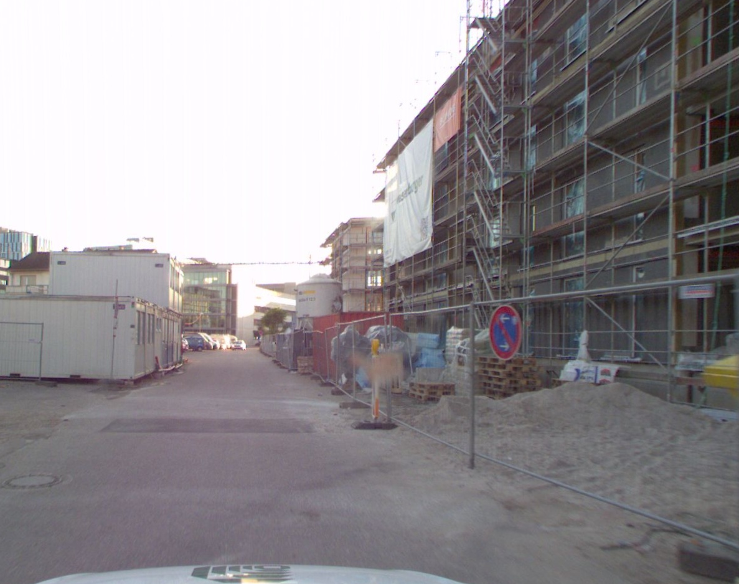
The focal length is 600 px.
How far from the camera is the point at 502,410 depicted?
11592 millimetres

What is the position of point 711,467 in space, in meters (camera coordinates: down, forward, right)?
(2.02, 7.89, 3.76)

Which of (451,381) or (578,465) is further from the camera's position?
(451,381)

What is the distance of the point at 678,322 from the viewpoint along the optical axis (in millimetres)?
15674

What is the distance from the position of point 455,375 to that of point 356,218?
4176 centimetres

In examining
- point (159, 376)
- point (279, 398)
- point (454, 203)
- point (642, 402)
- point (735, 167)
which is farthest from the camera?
point (454, 203)

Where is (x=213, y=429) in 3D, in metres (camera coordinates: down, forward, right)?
(2.32, 9.90, -2.71)

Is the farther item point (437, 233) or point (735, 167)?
point (437, 233)

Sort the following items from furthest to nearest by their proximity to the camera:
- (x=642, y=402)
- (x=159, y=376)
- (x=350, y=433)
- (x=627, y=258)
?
(x=159, y=376) → (x=627, y=258) → (x=642, y=402) → (x=350, y=433)

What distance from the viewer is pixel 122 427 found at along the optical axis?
386 inches

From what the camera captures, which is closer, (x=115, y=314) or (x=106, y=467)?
(x=106, y=467)

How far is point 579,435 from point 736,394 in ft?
17.6

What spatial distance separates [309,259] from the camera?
39010 mm

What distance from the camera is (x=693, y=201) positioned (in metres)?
15.9

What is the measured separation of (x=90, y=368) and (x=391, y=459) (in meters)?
14.4

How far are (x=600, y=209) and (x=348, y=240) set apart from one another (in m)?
42.7

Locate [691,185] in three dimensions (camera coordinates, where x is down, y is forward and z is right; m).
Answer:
(-2.09, 14.47, 6.30)

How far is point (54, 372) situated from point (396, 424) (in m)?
13.3

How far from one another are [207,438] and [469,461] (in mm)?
3972

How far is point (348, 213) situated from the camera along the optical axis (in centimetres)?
5665

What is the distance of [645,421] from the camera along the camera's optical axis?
433 inches

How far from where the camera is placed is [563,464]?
7767 millimetres

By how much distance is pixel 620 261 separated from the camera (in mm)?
17705
